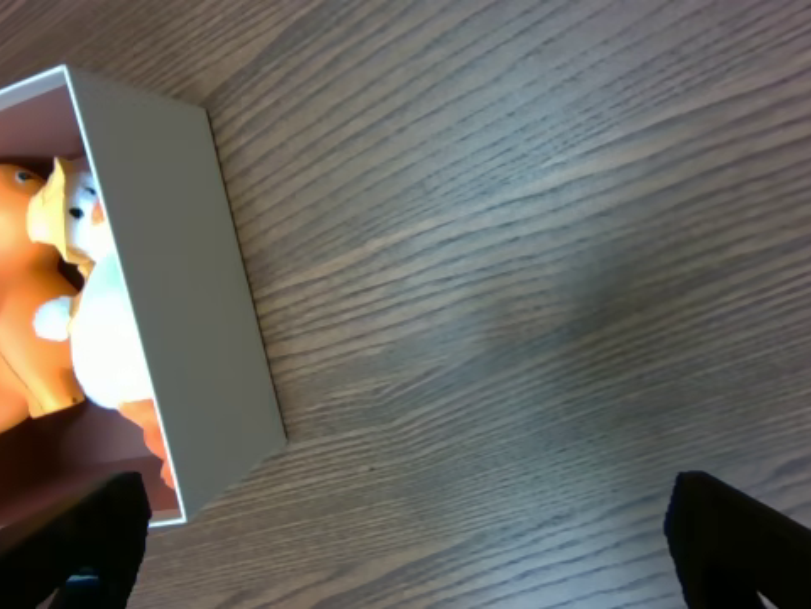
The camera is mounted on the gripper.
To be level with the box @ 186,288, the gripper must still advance 162 millimetres.
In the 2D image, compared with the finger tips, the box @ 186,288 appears higher.
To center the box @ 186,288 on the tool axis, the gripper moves 100 millimetres left and 29 millimetres down.
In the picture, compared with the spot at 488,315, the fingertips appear lower.
